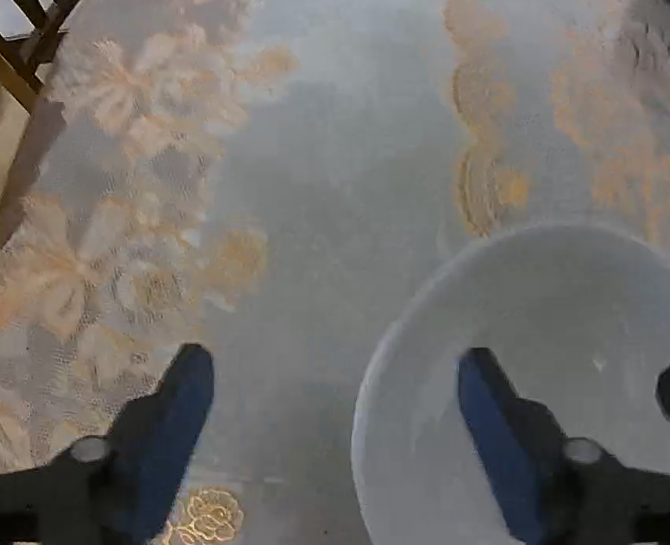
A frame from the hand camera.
Input: What's the range from the camera to the point at x=279, y=268 (metres)?
Output: 0.222
Input: how far is the point at x=579, y=377 from the point at x=107, y=352 in real life
[metres]
Output: 0.200
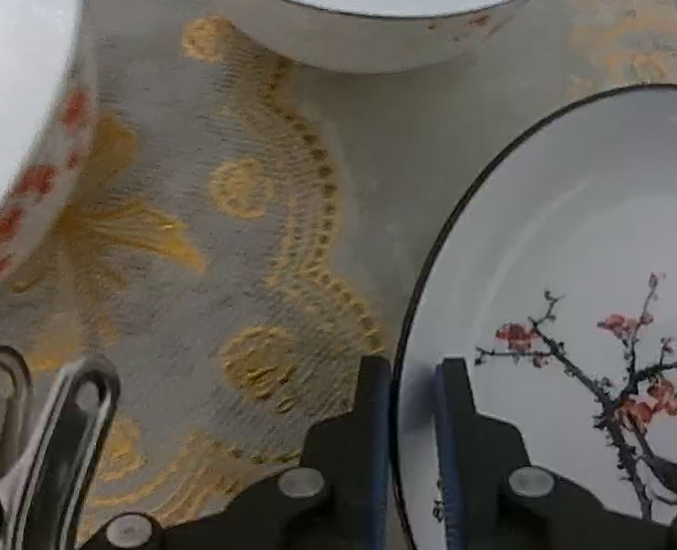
Input: What's the range from the camera to the point at x=91, y=243 (metres)?
Output: 0.167
Input: how far is the point at x=272, y=376 from the point at x=673, y=91 in real life
[metres]
Output: 0.142
